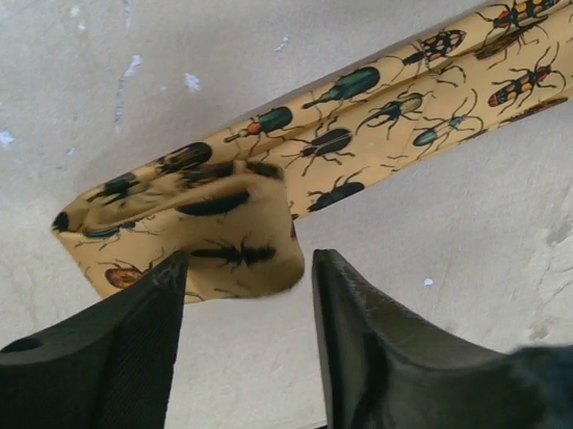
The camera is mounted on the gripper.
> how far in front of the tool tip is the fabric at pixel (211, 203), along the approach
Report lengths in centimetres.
1.0
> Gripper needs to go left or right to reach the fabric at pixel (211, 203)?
left
